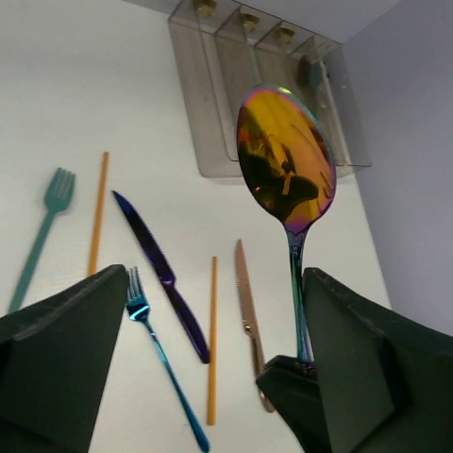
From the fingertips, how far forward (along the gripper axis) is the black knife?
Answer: Roughly 0.143 m.
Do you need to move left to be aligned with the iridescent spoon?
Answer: No
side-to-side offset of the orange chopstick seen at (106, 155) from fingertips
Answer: It's 0.126 m to the left.
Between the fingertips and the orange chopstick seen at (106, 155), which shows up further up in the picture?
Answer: In the picture, the orange chopstick seen at (106, 155) appears further up.
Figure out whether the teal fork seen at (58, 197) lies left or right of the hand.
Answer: Left.
